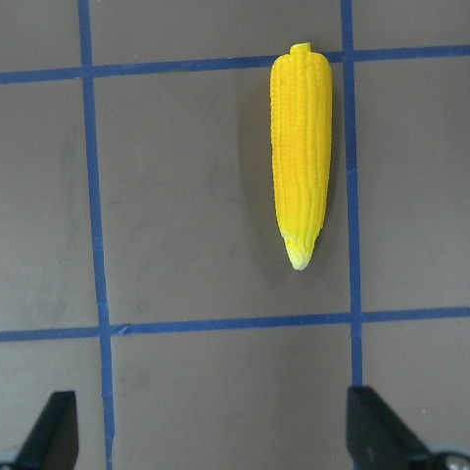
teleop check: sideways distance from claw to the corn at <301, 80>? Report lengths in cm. 8.8 cm right
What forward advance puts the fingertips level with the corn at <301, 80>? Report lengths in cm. 22.7 cm
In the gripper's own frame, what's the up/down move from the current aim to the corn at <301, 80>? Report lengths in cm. 16.2 cm up
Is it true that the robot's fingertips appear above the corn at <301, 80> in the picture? no
